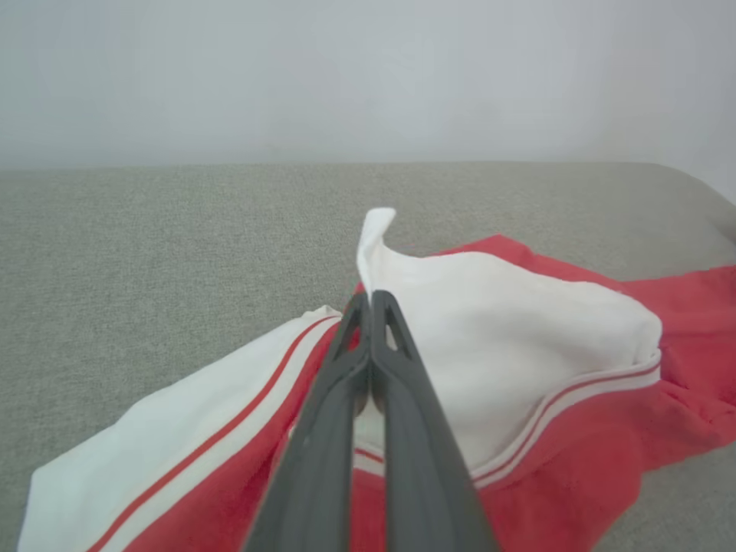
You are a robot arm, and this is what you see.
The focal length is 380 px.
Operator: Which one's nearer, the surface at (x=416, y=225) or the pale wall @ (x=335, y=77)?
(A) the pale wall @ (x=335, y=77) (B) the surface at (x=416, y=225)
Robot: B
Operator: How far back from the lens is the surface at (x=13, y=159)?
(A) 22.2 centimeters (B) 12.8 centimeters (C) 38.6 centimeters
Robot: C
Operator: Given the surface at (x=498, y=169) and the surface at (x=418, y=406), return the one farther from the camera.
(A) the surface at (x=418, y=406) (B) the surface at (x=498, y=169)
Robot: B
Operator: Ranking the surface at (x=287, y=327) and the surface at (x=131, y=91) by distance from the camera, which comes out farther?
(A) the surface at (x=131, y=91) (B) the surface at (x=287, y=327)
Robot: A
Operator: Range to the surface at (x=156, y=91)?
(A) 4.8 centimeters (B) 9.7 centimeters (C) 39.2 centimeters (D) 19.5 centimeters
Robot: C
